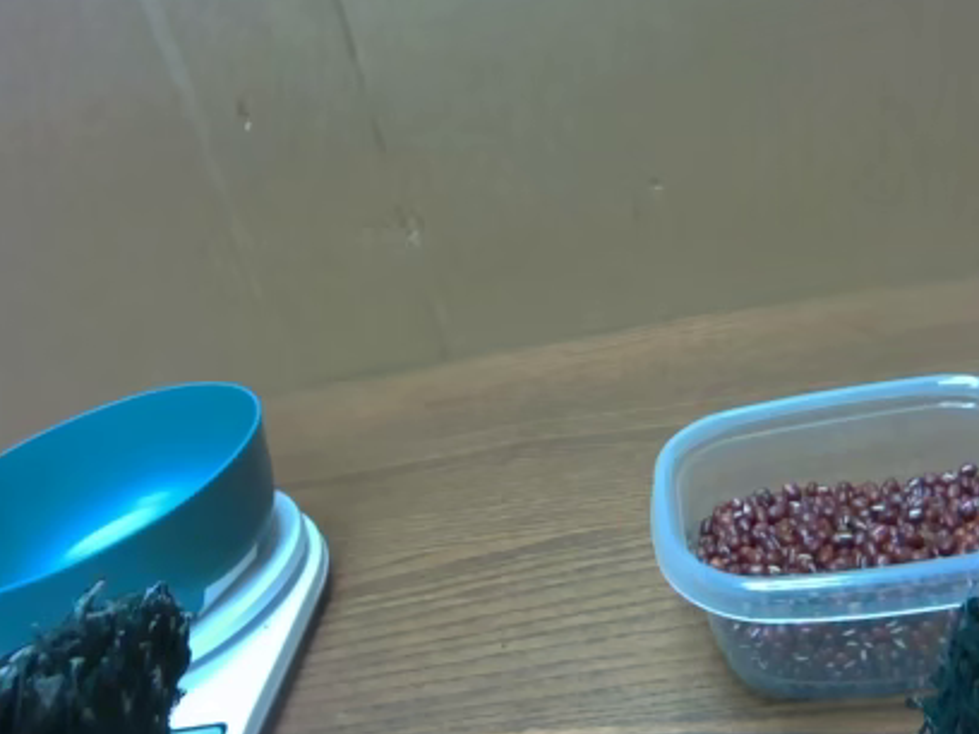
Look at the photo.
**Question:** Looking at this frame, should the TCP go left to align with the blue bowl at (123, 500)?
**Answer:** yep

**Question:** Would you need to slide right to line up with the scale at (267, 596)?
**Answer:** nope

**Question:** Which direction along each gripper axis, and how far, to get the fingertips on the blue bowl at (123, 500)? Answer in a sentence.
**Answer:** In the end effector's own frame, reaching the blue bowl at (123, 500) takes a move of 253 millimeters to the left, 186 millimeters down and 285 millimeters forward.

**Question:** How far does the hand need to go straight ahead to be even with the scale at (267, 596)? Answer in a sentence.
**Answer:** The approach depth from the fingertips to the scale at (267, 596) is about 211 millimeters.

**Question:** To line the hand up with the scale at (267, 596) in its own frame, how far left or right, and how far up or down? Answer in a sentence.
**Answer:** The sideways and vertical offset from the gripper's axis to the scale at (267, 596) is 145 millimeters to the left and 187 millimeters down.

